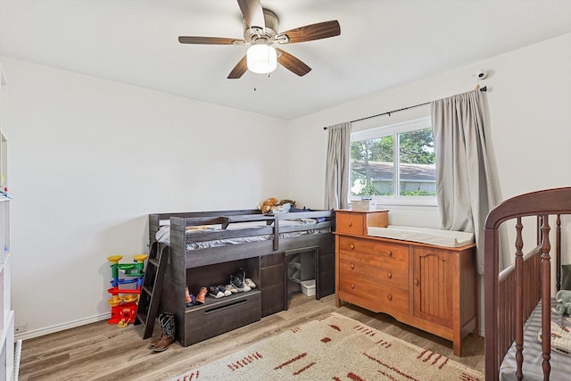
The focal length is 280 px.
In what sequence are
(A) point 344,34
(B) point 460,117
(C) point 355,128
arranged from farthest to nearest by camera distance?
(C) point 355,128, (B) point 460,117, (A) point 344,34

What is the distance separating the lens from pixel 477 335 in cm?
246

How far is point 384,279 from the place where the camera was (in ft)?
8.75

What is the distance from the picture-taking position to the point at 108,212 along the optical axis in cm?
288

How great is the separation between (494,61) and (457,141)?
28.6 inches

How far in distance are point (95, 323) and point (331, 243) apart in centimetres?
266

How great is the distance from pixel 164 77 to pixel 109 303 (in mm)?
2322

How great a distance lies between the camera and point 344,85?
304cm

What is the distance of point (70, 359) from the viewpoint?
213 centimetres

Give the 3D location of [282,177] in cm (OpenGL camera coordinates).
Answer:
(-5, 21, -444)

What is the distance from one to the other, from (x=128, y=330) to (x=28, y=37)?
2554 mm

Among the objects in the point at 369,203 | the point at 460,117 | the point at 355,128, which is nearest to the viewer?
the point at 460,117

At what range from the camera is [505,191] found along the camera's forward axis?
2387 mm

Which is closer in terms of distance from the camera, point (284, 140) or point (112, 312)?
point (112, 312)

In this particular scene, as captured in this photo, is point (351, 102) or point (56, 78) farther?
point (351, 102)

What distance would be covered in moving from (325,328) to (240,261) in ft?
3.67

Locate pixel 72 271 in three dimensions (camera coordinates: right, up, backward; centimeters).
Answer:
(-205, -78, -269)

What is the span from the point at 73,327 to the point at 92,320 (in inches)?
6.0

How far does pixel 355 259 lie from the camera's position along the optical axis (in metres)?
2.94

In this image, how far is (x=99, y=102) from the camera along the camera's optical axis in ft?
9.35

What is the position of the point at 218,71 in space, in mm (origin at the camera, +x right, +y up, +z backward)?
(-653, 1151, -2707)

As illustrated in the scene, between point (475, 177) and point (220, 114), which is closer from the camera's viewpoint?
point (475, 177)

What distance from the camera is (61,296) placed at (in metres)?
2.63
